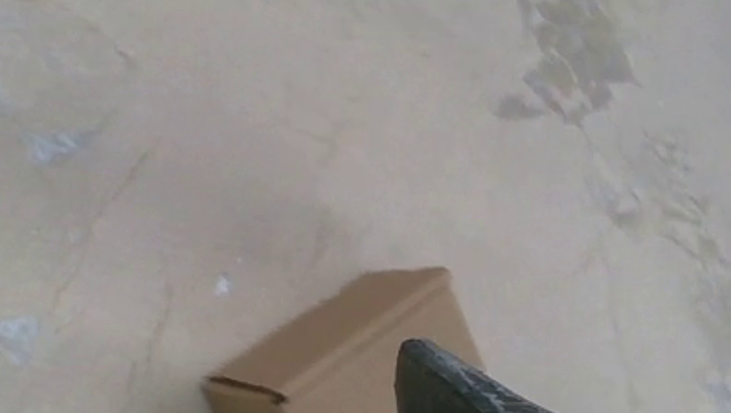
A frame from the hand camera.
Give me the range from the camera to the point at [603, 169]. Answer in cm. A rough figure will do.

About 47 centimetres.

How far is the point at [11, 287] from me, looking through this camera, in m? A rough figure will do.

About 0.26 metres.

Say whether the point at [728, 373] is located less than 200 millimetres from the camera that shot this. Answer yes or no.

No.

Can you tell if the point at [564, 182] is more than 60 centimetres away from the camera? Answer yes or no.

No.

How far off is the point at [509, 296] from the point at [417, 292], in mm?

About 115 millimetres.

